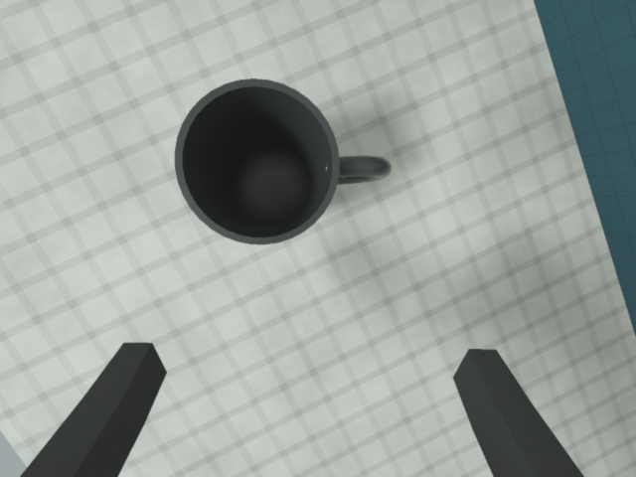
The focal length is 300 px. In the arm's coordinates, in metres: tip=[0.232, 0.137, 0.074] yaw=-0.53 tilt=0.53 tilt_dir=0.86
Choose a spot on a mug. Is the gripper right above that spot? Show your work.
Mug: at (262, 162)
Spot straight below the gripper: (296, 276)
Error right in the picture ~ -0.025 m
Error up in the picture ~ 0.085 m
Picture right, in the arm's axes = (cos(yaw), sin(yaw)) = (cos(-0.53), sin(-0.53)) = (0.863, -0.506)
Picture up, in the arm's axes = (-sin(yaw), cos(yaw)) = (0.506, 0.863)
Move = error right * picture right + error up * picture up = -0.025 * (0.863, -0.506) + 0.085 * (0.506, 0.863) = (0.021, 0.086) m
New position = tip + move = (0.232, 0.137) + (0.021, 0.086) = (0.253, 0.223) m
Distance to move = sqrt(0.021**2 + 0.086**2) = 0.089 m
Lined up (within 0.02 m)? 0.089 >= 0.02, so no
